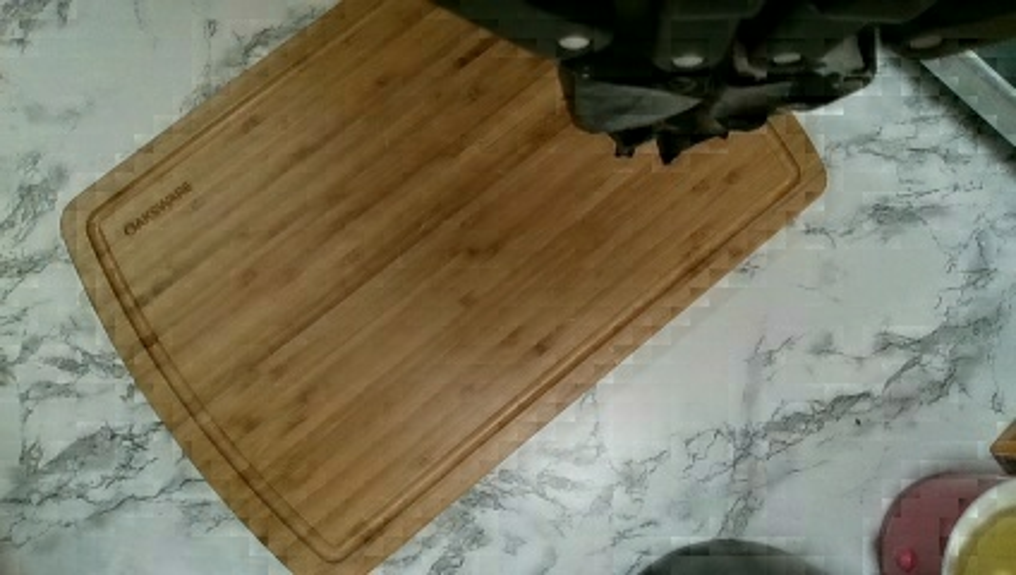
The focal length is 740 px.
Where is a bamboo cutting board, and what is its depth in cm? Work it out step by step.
Position in the image: (408, 288)
Edges: (287, 44), (579, 393)
Span in pixels = sqrt((579 - 287)^2 + (393 - 44)^2) = 455 px
Actual span: about 29.1 cm
Depth = focal length * actual span / span in pixels = 740 * 29.1 / 455 = 47.3 cm
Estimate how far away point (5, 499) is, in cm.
44.0
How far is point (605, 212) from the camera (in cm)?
45.7
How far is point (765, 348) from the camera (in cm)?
46.0
